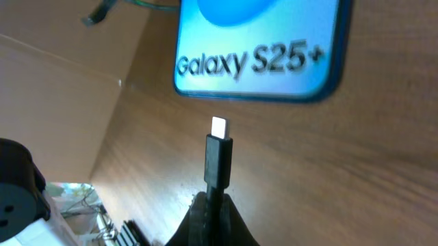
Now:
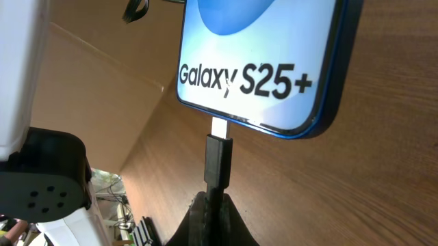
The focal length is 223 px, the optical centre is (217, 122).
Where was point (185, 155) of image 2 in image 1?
[158, 147]
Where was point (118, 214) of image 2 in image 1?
[99, 226]
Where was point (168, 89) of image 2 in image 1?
[125, 82]
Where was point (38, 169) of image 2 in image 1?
moved
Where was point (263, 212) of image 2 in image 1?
[251, 188]
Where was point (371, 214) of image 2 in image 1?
[359, 164]
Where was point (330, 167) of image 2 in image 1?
[311, 127]
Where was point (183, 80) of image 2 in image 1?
moved
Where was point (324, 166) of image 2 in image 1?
[305, 128]
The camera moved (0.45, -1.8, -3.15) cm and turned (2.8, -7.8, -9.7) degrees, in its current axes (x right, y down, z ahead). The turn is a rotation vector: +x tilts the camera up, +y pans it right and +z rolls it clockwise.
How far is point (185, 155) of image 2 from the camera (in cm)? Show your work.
In image 1: (158, 147)
Lens distortion: small
Without the rotation = (158, 147) rotated by (-2.8, 7.8, 9.7) degrees = (185, 150)
Shift in y = 150 - 155 = -5 px, too small to triangulate
Depth ≈ 61.2 cm
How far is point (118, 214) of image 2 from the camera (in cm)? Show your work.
In image 1: (99, 226)
Lens distortion: small
Without the rotation = (99, 226) rotated by (-2.8, 7.8, 9.7) degrees = (118, 214)
Shift in x = 118 - 118 = 0 px, too small to triangulate
Depth ≈ 230.5 cm
